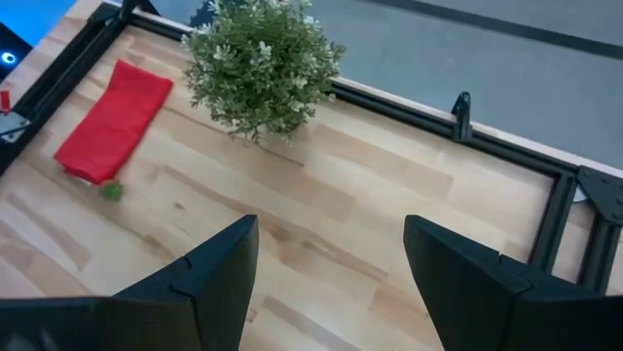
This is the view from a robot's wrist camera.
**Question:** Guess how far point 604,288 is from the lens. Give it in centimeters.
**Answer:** About 36.1 centimeters from the camera.

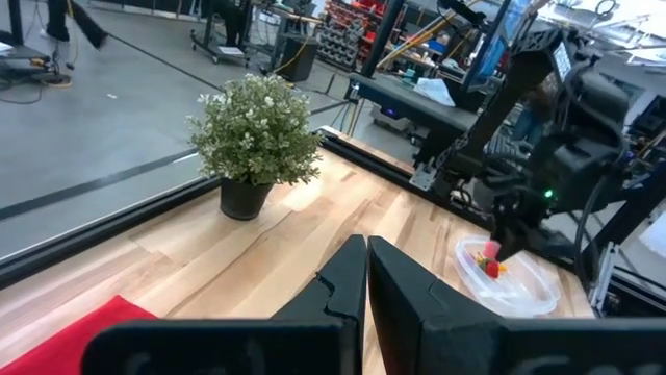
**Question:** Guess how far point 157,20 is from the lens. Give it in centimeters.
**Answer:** About 535.9 centimeters from the camera.

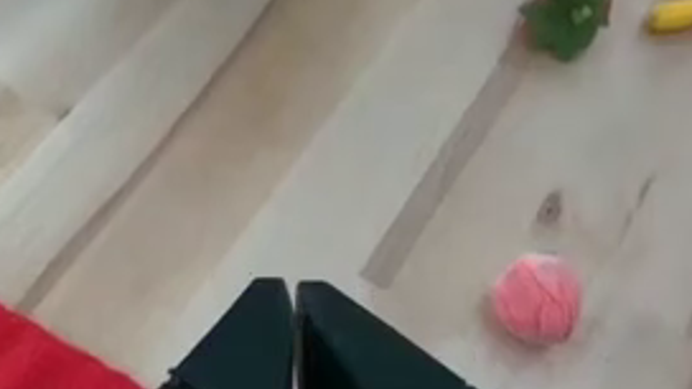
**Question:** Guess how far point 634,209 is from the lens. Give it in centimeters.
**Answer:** About 34.6 centimeters from the camera.

